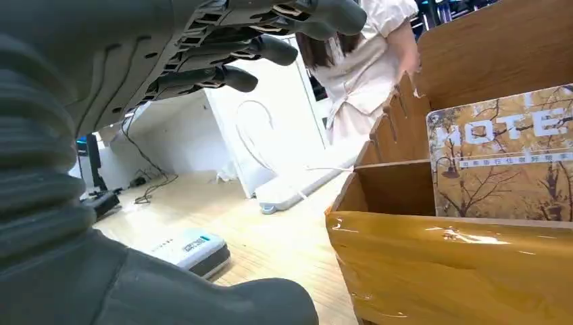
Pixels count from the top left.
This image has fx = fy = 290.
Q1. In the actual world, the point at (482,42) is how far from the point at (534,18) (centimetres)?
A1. 2.7 centimetres

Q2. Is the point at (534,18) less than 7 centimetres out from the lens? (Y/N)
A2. N

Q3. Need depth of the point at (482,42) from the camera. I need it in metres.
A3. 0.186 metres

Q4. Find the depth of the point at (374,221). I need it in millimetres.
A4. 116 millimetres

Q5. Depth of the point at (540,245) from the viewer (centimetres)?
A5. 7.9 centimetres

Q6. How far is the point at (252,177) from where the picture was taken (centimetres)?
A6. 45.1 centimetres

